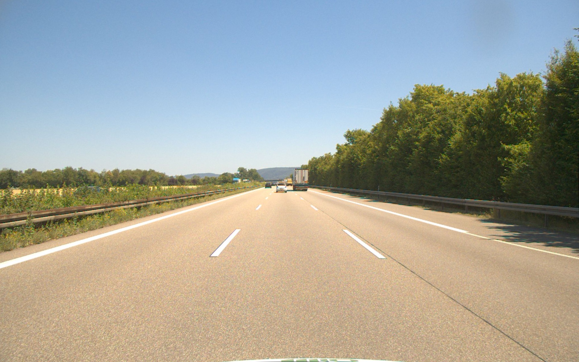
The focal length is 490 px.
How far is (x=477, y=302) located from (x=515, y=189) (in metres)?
18.9

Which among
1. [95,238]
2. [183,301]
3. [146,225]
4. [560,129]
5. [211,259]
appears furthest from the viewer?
[560,129]

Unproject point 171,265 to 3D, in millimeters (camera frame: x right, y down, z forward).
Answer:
(-2270, 1527, 8991)

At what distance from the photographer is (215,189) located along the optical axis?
49836 mm

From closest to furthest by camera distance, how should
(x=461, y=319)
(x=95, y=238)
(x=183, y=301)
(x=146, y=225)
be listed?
(x=461, y=319)
(x=183, y=301)
(x=95, y=238)
(x=146, y=225)

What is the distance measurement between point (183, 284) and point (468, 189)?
2542cm

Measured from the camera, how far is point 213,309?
5814 mm

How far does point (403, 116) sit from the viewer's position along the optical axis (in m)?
49.7

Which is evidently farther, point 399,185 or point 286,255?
point 399,185

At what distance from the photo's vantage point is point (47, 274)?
25.9 ft

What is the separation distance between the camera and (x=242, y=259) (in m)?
9.65

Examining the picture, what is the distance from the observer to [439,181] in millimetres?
33960

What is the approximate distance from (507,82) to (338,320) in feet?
80.3

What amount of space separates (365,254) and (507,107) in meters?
19.2

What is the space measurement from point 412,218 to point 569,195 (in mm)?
6070

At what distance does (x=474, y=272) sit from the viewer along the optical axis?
8452mm

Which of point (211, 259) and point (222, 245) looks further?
point (222, 245)

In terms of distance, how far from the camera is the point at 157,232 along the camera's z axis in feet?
48.3

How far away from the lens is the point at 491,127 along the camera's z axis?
26.1 m

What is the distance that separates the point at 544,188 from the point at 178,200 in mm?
21296

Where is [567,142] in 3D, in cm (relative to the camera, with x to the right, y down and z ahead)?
(1057, -131, 1887)

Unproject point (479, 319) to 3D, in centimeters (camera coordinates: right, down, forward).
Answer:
(210, 153, 553)

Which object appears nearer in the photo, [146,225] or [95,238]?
[95,238]
